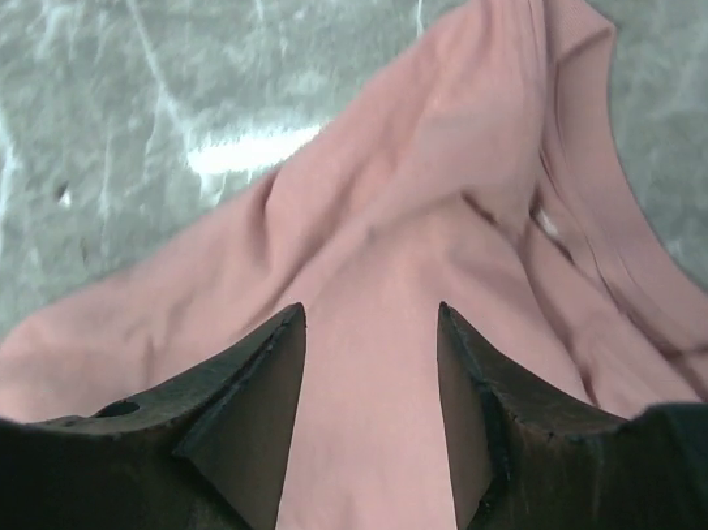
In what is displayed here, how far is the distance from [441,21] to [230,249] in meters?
0.150

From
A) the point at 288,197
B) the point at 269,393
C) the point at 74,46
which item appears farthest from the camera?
the point at 74,46

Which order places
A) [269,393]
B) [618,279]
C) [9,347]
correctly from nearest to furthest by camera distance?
[269,393]
[618,279]
[9,347]

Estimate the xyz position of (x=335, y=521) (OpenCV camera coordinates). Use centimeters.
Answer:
(-1.0, 13.9, 28.0)

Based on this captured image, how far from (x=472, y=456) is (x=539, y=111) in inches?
6.41

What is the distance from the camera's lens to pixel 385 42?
218 mm

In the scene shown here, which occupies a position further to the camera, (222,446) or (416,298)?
(416,298)

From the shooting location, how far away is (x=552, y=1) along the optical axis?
0.193 metres

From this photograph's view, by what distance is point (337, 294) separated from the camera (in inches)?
9.81

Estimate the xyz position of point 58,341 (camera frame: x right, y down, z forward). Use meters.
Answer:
(-0.182, 0.047, 0.326)

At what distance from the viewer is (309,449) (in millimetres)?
274

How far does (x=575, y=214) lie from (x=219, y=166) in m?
0.170

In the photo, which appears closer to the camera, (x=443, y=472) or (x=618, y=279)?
(x=618, y=279)

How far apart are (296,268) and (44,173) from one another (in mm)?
162

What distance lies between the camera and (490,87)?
204 mm

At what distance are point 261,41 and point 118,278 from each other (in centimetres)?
15.6

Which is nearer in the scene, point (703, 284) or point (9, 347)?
point (703, 284)

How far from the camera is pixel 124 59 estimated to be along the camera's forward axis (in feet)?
0.859

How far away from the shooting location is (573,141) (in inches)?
8.00

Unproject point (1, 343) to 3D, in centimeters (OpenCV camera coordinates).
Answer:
(-22.6, 5.0, 34.3)

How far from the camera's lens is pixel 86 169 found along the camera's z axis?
0.287m

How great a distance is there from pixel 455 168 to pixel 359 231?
0.171 ft

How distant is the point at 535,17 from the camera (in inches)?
7.73
